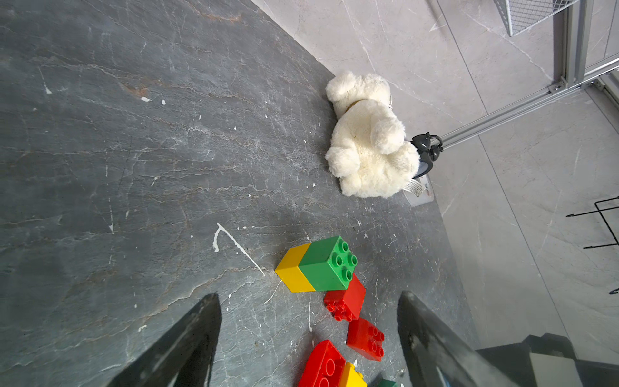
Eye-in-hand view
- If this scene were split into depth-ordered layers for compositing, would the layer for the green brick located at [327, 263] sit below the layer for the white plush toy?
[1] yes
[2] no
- [2]
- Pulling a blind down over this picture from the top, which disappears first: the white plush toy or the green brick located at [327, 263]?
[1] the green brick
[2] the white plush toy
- [2]
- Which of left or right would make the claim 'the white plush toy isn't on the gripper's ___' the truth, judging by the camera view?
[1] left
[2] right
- [1]
